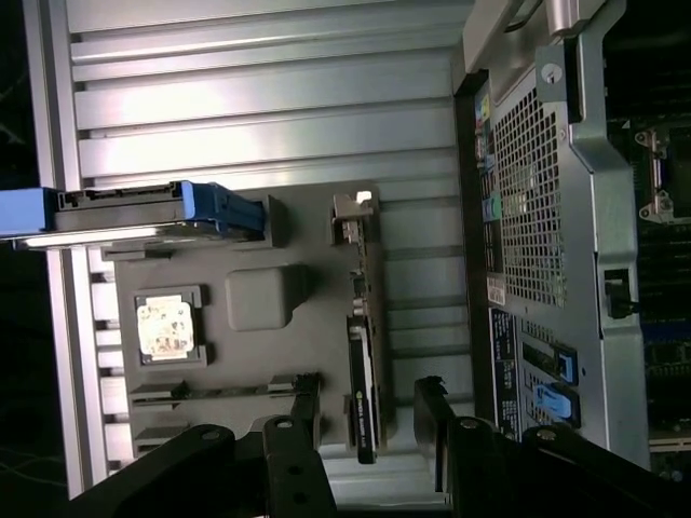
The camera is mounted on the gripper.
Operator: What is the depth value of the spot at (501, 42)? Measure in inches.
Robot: It's about 9.4 in away.
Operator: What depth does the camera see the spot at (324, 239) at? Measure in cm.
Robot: Somewhere near 34.0 cm.
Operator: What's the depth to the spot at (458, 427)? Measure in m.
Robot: Its depth is about 0.102 m.
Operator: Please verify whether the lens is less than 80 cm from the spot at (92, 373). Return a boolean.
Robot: true
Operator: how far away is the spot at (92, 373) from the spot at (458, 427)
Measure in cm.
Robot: I get 35.4 cm.
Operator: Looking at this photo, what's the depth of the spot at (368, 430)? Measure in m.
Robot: Roughly 0.266 m from the viewpoint.
